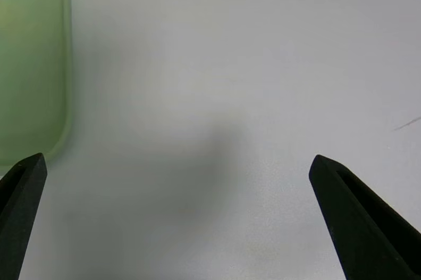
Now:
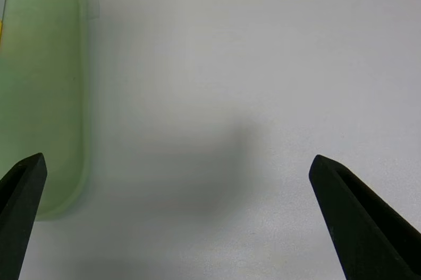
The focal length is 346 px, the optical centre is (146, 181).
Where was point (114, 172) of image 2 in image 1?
[94, 129]
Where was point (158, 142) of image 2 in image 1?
[133, 102]
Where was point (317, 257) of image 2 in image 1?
[276, 201]
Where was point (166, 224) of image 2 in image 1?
[141, 174]
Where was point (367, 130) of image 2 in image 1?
[315, 87]
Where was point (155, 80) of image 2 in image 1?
[130, 47]
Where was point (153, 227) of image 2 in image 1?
[129, 178]
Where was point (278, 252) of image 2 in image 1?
[241, 198]
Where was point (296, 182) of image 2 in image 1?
[255, 134]
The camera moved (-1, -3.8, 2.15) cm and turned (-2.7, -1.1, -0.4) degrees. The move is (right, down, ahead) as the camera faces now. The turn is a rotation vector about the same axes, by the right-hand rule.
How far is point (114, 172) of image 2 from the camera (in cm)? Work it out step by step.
Same point in image 1: (94, 129)
Lens distortion: small
Without the rotation = (94, 129) rotated by (2.7, 1.1, 0.4) degrees = (101, 112)
Parallax in y = 112 - 172 = -60 px
Pixels from centre = 112 - 181 = -69 px
Depth = (focal length * move down - pixels from centre * move ahead) / parallax = (346 * (-3.8) - (-69) * 2.15) / (-60) = (-1314.8 - (-148.35)) / (-60) = -1166.45 / (-60) = 19.4 cm
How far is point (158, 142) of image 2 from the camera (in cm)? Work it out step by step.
Same point in image 1: (133, 102)
Lens distortion: small
Without the rotation = (133, 102) rotated by (2.7, 1.1, 0.4) degrees = (140, 85)
Parallax in y = 85 - 142 = -57 px
Pixels from centre = 85 - 181 = -96 px
Depth = (focal length * move down - pixels from centre * move ahead) / parallax = (346 * (-3.8) - (-96) * 2.15) / (-57) = (-1314.8 - (-206.4)) / (-57) = -1108.4 / (-57) = 19.4 cm
